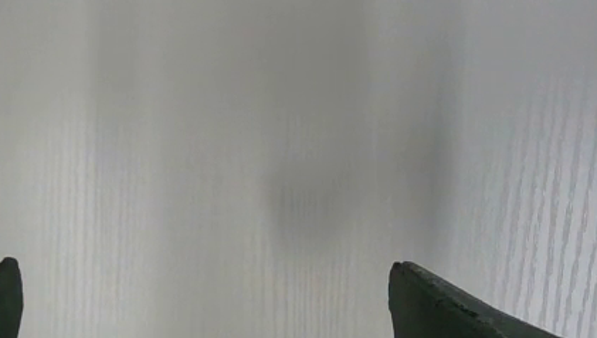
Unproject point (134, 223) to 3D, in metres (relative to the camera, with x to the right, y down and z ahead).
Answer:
(-0.077, 0.026, 0.279)

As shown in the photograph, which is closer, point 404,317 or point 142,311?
point 404,317

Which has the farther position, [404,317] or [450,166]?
[450,166]

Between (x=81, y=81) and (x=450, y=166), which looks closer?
(x=450, y=166)

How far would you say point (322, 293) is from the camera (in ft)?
0.864

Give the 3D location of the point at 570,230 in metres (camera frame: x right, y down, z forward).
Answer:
(0.101, 0.023, 0.242)

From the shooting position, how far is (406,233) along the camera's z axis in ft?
0.835

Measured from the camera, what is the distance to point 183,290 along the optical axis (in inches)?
10.88

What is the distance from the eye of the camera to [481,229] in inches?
9.79

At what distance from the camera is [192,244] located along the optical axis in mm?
274

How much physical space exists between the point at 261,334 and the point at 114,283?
0.075 meters

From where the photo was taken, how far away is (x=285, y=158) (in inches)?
10.35

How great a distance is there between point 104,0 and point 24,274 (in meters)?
0.141

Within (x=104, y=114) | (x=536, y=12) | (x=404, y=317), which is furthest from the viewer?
(x=104, y=114)

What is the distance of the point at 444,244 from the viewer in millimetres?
252

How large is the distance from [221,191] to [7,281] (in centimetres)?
14.4

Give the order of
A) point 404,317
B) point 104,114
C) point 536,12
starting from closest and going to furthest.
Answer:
point 404,317
point 536,12
point 104,114

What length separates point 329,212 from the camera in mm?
260

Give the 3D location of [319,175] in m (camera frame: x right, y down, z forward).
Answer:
(0.008, 0.003, 0.260)

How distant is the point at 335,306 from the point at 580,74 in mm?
129

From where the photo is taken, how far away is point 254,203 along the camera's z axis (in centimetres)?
26.7

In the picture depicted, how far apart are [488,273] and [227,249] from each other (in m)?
0.108

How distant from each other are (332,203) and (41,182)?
0.468 feet
